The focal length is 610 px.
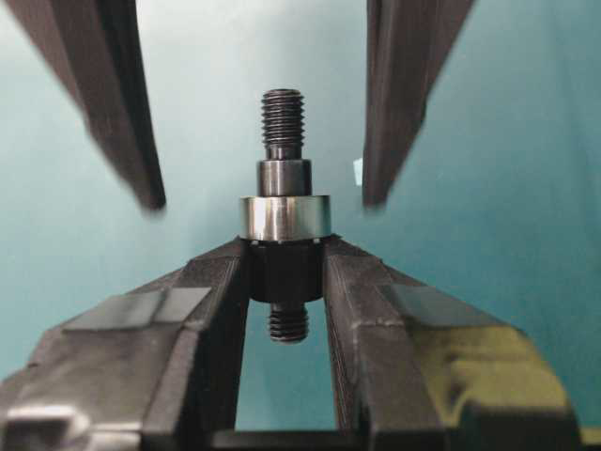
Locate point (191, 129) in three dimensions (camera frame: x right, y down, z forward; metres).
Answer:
(-0.043, -0.042, 0.247)

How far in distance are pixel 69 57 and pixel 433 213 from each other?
0.16m

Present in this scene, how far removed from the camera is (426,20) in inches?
3.47

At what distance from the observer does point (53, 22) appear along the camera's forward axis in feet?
0.29

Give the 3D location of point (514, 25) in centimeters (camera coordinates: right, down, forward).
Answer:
(8.7, -8.3, 24.3)

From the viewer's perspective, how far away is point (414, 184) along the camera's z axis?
0.749 feet

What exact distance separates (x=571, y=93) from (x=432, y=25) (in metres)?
0.17

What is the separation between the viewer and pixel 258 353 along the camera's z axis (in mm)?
217

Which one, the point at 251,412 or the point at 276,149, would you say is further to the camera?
the point at 251,412

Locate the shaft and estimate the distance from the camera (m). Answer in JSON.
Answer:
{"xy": [283, 175], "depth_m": 0.148}

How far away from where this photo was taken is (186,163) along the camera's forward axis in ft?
0.80

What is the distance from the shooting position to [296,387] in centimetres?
21.1

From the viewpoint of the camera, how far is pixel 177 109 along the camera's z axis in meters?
0.25

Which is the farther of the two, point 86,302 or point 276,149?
point 86,302

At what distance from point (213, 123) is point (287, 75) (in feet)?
0.12

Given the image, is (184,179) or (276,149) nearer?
(276,149)

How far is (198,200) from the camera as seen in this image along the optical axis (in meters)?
0.24

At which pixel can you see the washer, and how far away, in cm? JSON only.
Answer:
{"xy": [285, 216], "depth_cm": 14.5}

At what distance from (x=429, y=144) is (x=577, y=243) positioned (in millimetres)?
64
